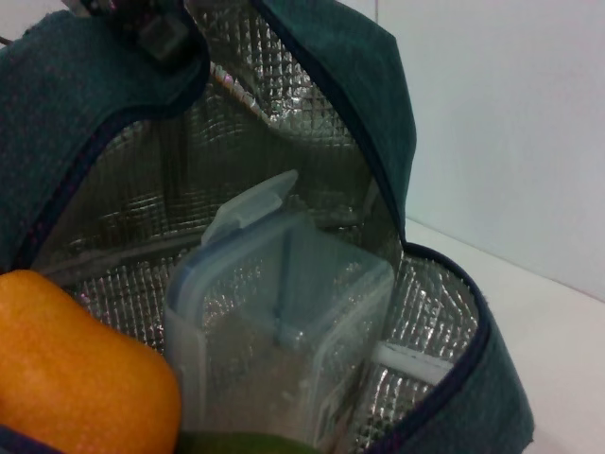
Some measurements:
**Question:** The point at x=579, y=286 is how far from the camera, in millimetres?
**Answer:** 498 millimetres.

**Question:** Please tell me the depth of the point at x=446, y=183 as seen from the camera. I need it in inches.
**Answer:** 23.8 inches.

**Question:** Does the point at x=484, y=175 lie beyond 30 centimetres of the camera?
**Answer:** Yes.

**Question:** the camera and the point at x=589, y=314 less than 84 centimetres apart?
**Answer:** Yes.

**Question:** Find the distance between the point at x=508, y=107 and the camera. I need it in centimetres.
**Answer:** 50.5 centimetres.

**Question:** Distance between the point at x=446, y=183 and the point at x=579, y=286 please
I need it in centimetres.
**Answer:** 17.0 centimetres.

